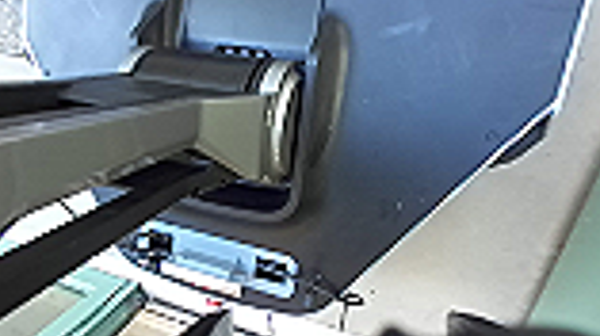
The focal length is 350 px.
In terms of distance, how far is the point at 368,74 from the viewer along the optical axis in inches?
14.07

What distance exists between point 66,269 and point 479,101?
1.166 ft

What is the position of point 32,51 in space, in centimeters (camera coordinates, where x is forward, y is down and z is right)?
(47.8, -16.6, -38.0)

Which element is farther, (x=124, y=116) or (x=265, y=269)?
(x=265, y=269)

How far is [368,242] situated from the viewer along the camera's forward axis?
38.4 cm

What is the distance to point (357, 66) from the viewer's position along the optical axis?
0.358 m

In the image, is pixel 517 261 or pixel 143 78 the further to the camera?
pixel 517 261

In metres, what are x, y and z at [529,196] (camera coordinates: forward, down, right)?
(0.617, 0.051, 0.405)

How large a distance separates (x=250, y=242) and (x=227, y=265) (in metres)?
0.047

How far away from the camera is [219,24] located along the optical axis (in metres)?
0.429

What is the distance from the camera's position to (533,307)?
67.4 centimetres

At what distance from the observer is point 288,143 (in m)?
0.335

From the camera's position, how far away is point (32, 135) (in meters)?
0.124

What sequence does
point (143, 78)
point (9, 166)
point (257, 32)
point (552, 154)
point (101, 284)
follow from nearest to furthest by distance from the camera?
point (9, 166) → point (143, 78) → point (257, 32) → point (552, 154) → point (101, 284)

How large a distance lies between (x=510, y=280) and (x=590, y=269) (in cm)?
13.0

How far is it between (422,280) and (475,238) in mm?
140

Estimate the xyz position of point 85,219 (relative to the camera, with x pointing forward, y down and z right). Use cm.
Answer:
(17.7, 2.7, -11.1)

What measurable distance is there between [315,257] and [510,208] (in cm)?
42.7

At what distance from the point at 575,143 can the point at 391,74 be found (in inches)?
16.72

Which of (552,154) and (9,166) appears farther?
(552,154)

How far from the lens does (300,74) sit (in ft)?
1.080

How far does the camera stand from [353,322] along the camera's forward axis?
0.798 metres

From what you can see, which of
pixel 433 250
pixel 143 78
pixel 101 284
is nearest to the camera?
pixel 143 78
